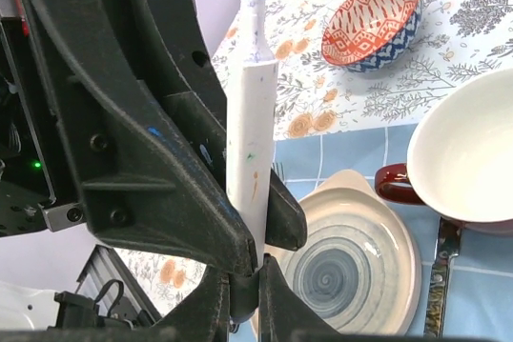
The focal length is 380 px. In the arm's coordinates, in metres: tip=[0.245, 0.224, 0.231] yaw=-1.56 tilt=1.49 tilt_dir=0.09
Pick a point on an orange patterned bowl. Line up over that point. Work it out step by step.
Orange patterned bowl: at (372, 27)
Where the gripper would land: (247, 264)
Error right in the picture ~ 0.026 m
Error up in the picture ~ 0.375 m
Picture right, in the arm's axes = (cos(yaw), sin(yaw)) = (cos(-1.56), sin(-1.56)) = (0.011, -1.000)
Picture up, in the arm's axes = (-sin(yaw), cos(yaw)) = (1.000, 0.011)
Move = error right * picture right + error up * picture up = 0.026 * (0.011, -1.000) + 0.375 * (1.000, 0.011) = (0.375, -0.022) m
Target = tip + move = (0.245, 0.224) + (0.375, -0.022) = (0.620, 0.202) m
Length of the move = sqrt(0.375**2 + (-0.022)**2) = 0.376 m
Lined up before moving (within 0.02 m)? 0.376 >= 0.02, so no
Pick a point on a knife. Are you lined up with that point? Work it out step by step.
Knife: at (448, 235)
Where the gripper would land: (247, 264)
Error right in the picture ~ 0.029 m
Error up in the picture ~ 0.090 m
Picture right, in the arm's axes = (cos(yaw), sin(yaw)) = (cos(-1.56), sin(-1.56)) = (0.011, -1.000)
Picture up, in the arm's axes = (-sin(yaw), cos(yaw)) = (1.000, 0.011)
Move = error right * picture right + error up * picture up = 0.029 * (0.011, -1.000) + 0.090 * (1.000, 0.011) = (0.090, -0.028) m
Target = tip + move = (0.245, 0.224) + (0.090, -0.028) = (0.335, 0.196) m
Length of the move = sqrt(0.090**2 + (-0.028)**2) = 0.094 m
Lined up (within 0.02 m)? 0.094 >= 0.02, so no
